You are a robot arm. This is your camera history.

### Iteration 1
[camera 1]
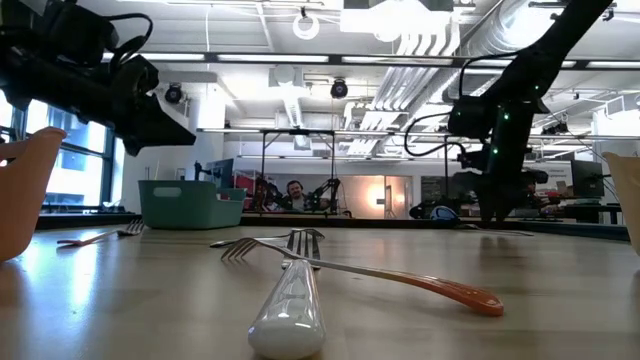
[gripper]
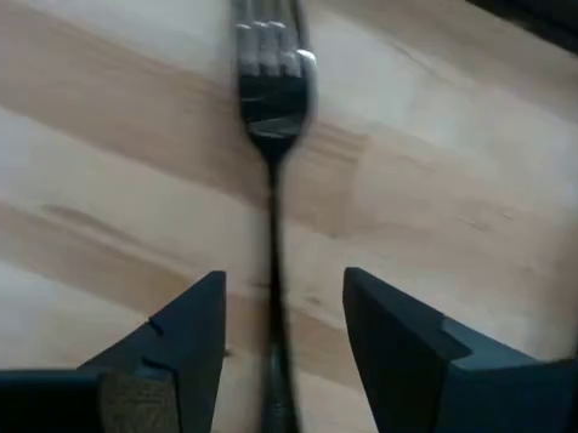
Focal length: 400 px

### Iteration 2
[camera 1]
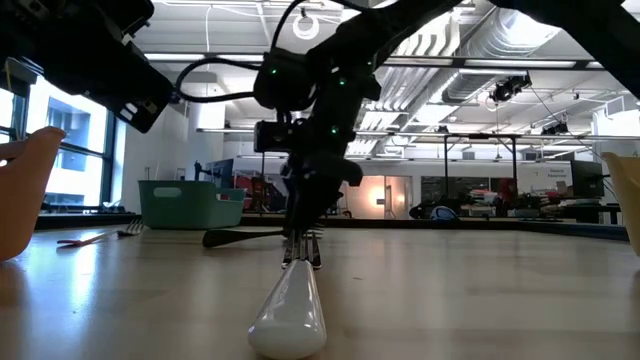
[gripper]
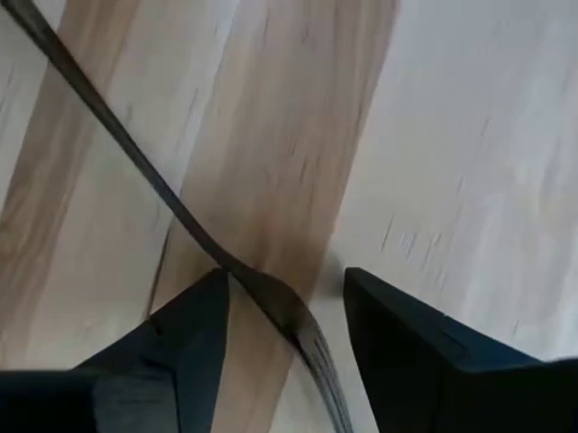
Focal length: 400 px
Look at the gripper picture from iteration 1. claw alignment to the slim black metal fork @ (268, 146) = 0.4 centimeters to the left, 3.2 centimeters up
